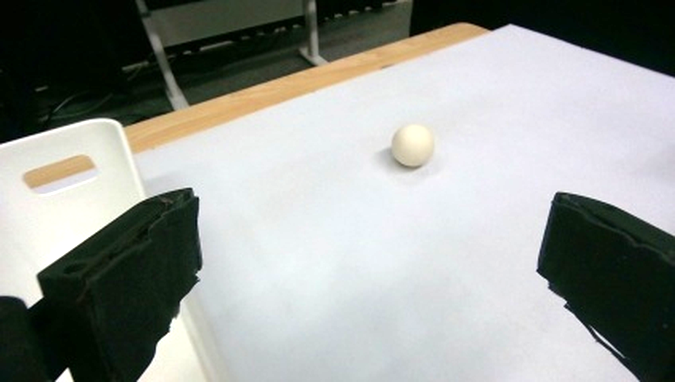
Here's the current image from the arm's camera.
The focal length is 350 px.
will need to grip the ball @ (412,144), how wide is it Approx. 3.9 cm.
